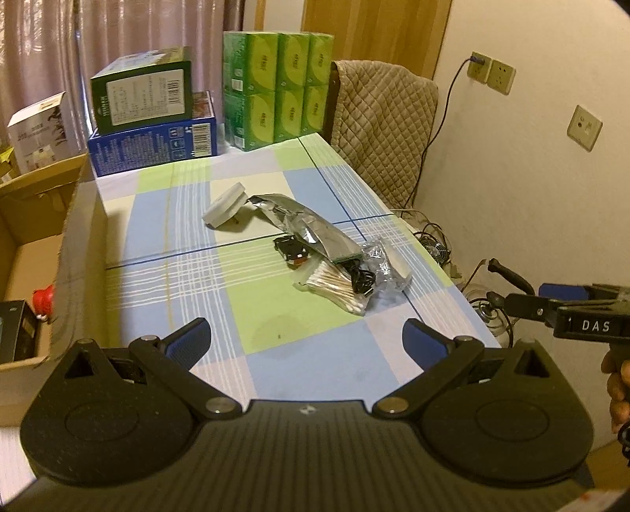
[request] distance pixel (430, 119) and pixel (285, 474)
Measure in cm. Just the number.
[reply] 106.6
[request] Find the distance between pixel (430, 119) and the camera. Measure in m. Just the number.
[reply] 0.883
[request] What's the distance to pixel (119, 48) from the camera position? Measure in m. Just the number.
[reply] 0.956
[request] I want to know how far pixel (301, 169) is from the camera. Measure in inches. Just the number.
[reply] 23.0
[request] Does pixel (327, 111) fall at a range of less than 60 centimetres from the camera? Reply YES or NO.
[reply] NO.
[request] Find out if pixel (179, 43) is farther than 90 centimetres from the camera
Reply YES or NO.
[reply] YES.
